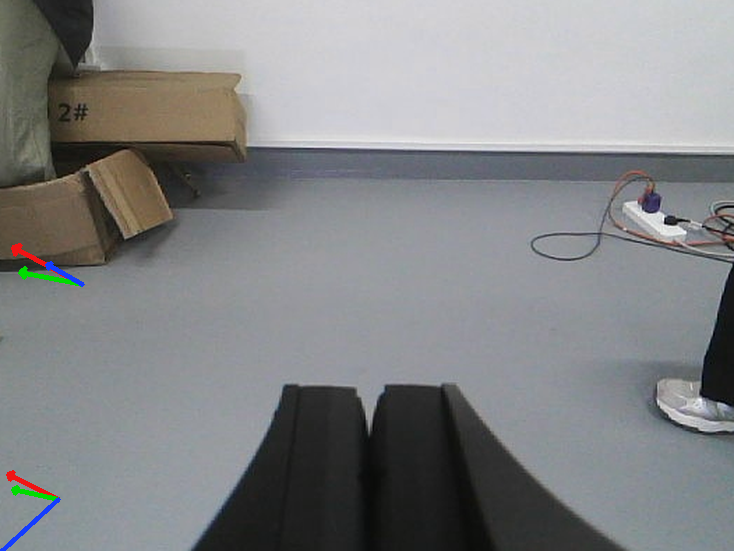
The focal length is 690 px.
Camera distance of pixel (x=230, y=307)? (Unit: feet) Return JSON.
{"result_ft": 5.6}
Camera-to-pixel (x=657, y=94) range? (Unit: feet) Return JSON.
{"result_ft": 7.1}
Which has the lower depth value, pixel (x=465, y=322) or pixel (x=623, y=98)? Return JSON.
{"result": "pixel (x=465, y=322)"}
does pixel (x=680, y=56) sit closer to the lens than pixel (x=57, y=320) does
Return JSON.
{"result": false}
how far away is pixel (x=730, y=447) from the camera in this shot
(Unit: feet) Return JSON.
{"result_ft": 4.4}
